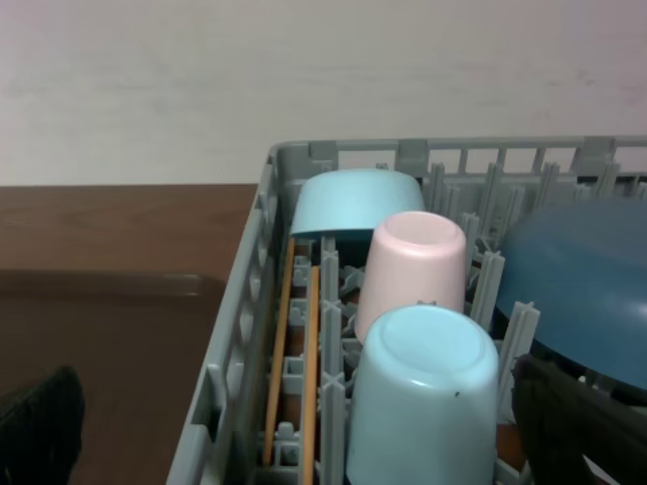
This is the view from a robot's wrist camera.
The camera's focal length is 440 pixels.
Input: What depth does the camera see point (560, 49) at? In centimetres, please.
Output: It's 53.4 centimetres away.
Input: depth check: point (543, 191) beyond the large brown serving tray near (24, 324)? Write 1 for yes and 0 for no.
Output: 1
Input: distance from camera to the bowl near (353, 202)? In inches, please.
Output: About 12.9 inches.
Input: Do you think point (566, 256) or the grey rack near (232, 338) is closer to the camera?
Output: The grey rack near (232, 338) is the nearer one.
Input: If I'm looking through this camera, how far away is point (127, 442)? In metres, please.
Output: 0.267 metres from the camera.
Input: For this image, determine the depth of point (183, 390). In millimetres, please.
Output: Point (183, 390) sits about 306 millimetres away.
